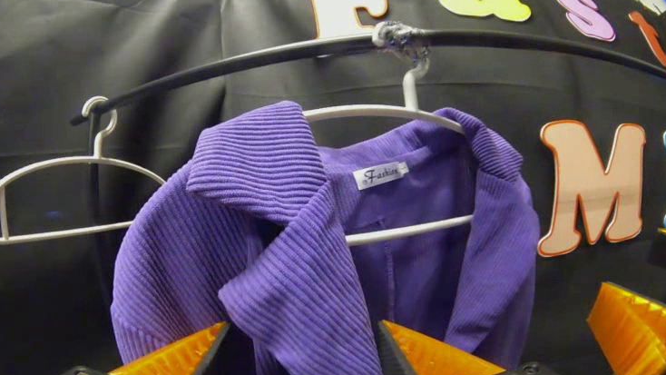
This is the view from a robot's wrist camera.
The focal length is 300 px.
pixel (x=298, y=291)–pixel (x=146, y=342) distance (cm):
8
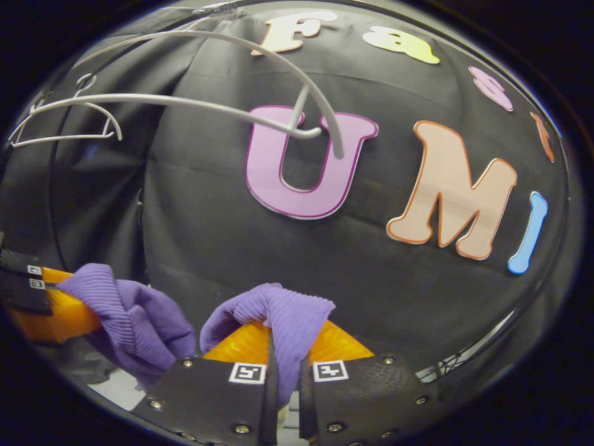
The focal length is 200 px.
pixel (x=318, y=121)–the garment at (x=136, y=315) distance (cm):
49
